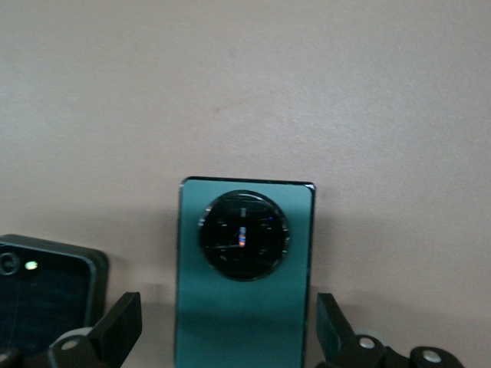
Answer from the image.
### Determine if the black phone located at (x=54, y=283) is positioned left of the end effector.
yes

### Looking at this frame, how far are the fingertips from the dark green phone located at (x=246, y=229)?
0.044 meters

